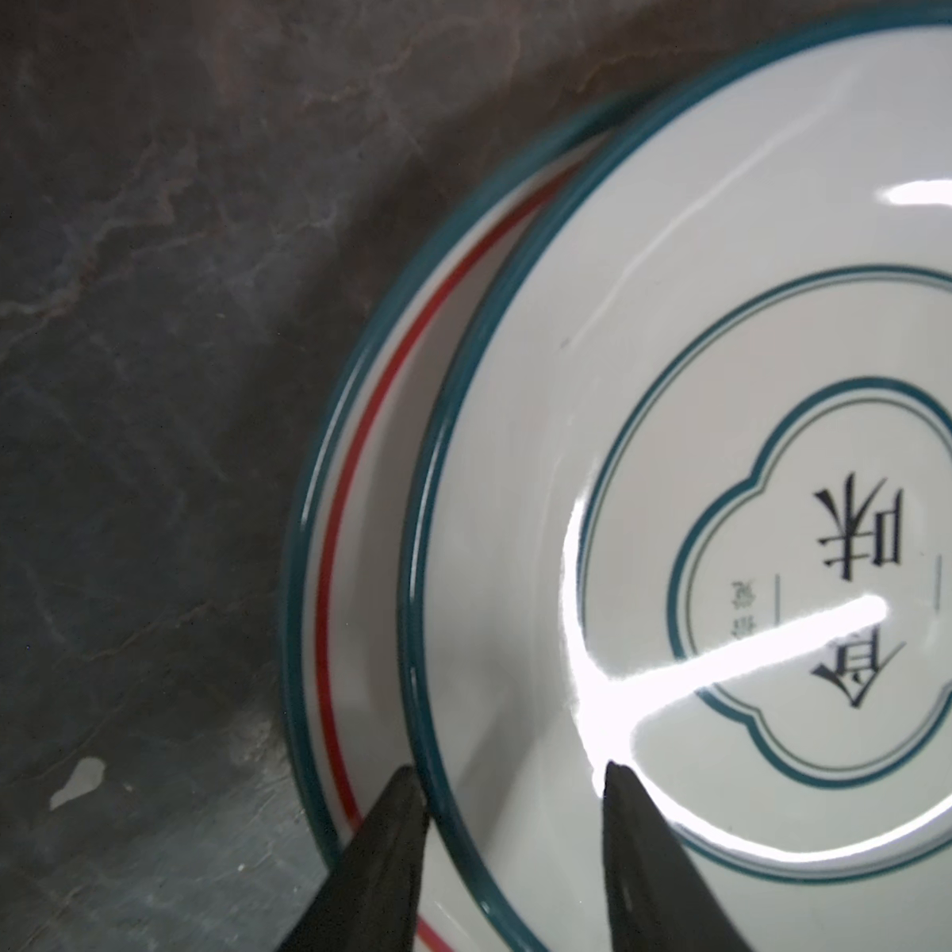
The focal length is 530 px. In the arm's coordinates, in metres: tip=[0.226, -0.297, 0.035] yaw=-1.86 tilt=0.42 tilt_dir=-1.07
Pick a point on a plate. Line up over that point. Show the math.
Plate: at (788, 566)
Going straight down, the gripper lands at: (491, 748)
Gap right in the picture ≈ 0.069 m
Gap up in the picture ≈ 0.028 m
Picture right, in the arm's axes = (cos(yaw), sin(yaw)) = (cos(-1.86), sin(-1.86)) = (-0.285, -0.958)
Picture up, in the arm's axes = (-sin(yaw), cos(yaw)) = (0.958, -0.285)
Move = gap right · picture right + gap up · picture up = 0.069 · (-0.285, -0.958) + 0.028 · (0.958, -0.285) = (0.007, -0.074) m
Goal = tip + move = (0.226, -0.297) + (0.007, -0.074) = (0.233, -0.371) m
Length of the move = √(0.007² + (-0.074)²) = 0.074 m
Lined up already (within 0.02 m)? 0.074 ≥ 0.02, so no
